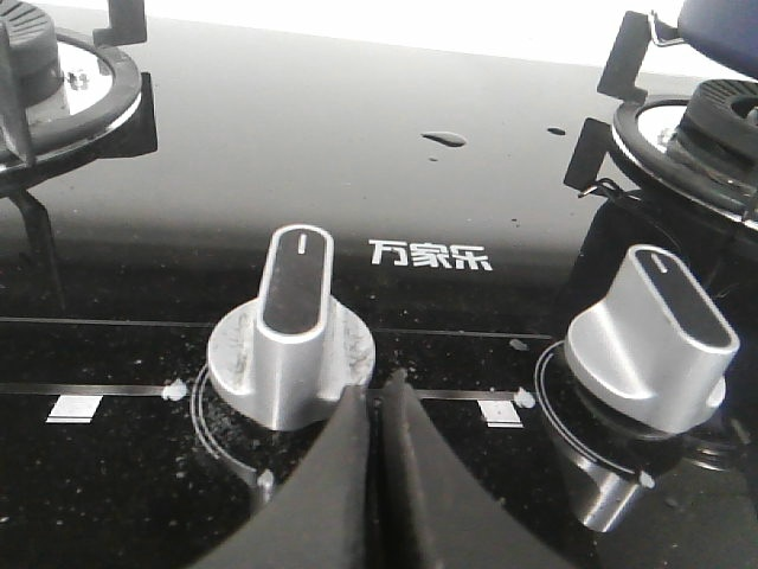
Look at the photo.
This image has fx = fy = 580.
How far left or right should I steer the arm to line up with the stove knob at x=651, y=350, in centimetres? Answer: 7.2 cm right or so.
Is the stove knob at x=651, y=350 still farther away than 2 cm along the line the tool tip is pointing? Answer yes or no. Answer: yes
